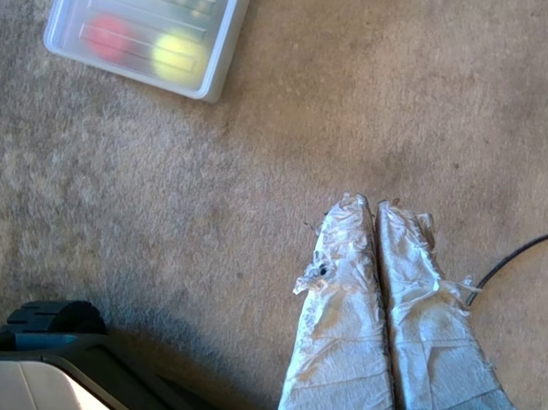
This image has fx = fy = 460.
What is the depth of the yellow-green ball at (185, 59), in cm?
52.0
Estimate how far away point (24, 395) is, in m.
0.334
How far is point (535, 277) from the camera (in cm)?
56.7
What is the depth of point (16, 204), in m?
0.572
